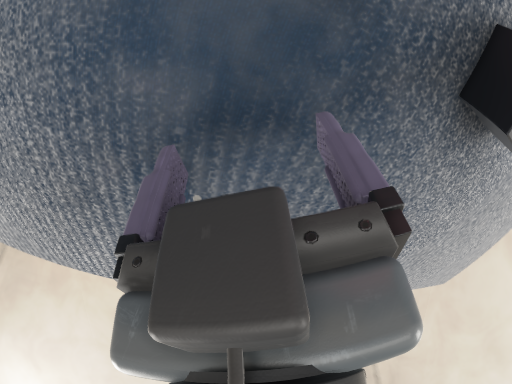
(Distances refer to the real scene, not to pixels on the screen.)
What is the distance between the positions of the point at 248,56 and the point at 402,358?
260.8cm

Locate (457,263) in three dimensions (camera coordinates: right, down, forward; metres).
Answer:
(0.581, 0.206, 0.478)

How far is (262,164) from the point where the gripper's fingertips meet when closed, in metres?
0.042

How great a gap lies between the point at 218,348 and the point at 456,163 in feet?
0.991

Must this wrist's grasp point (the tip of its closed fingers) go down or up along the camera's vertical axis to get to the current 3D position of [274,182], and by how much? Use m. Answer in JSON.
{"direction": "down", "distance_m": 0.024}

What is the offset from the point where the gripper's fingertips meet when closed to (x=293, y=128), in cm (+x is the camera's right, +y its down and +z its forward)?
(3.4, -1.6, 1.6)

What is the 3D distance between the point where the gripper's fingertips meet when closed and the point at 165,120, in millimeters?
64

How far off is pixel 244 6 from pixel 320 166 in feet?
0.462

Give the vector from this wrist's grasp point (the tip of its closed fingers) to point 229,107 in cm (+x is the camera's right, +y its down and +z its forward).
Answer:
(-1.2, -2.7, 0.1)

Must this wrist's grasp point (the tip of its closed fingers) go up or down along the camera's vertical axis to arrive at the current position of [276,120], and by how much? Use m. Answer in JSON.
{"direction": "up", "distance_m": 0.020}

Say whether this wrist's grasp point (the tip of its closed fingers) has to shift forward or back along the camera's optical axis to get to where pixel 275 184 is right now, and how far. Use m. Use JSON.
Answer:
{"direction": "forward", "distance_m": 0.056}

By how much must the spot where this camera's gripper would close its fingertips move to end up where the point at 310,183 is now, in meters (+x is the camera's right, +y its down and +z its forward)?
(0.056, 0.024, 0.058)

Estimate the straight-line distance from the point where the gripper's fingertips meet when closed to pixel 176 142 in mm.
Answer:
58

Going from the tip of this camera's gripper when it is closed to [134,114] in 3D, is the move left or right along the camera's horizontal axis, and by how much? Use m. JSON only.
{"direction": "left", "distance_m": 0.083}

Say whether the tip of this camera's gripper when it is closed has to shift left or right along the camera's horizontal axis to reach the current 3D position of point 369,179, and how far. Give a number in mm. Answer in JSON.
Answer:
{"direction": "right", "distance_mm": 54}

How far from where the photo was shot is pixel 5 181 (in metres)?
0.173

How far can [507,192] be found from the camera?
263 mm

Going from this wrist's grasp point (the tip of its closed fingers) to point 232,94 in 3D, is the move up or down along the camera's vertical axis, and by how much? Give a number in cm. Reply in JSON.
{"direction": "up", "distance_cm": 3.4}

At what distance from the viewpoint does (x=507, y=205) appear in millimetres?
297

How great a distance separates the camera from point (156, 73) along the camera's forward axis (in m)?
0.132
